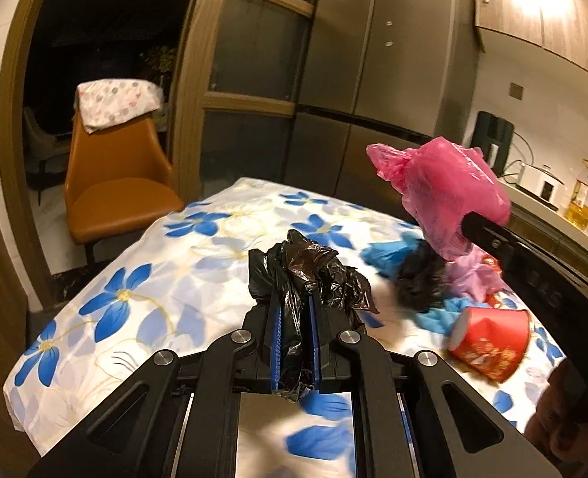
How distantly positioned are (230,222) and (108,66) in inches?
102.27

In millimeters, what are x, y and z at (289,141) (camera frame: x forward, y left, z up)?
(1283, 26, 524)

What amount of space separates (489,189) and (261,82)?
3.994 ft

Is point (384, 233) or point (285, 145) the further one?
point (285, 145)

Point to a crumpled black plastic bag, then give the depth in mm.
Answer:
(311, 271), 113 mm

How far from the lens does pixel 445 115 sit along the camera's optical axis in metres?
0.757

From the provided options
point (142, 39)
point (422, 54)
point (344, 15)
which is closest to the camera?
point (422, 54)

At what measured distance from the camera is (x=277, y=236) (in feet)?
1.134

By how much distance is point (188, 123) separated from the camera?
88.5 centimetres

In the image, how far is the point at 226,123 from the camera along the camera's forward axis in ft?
3.363

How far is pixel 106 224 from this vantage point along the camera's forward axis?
2.052ft

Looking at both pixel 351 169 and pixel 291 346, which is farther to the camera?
pixel 351 169

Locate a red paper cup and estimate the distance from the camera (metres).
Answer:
[490, 340], 0.174 metres

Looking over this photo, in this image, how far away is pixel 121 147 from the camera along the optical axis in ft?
2.756

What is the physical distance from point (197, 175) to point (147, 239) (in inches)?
32.00

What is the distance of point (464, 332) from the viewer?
189mm

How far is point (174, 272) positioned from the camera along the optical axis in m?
0.238

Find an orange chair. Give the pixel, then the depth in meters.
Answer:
[113,183], 0.856 meters

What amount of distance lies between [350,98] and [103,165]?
1.094m

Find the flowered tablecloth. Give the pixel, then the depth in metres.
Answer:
[166,260], 0.255 metres

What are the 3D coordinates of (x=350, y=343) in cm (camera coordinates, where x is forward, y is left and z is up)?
(7.0, -1.7, -3.2)
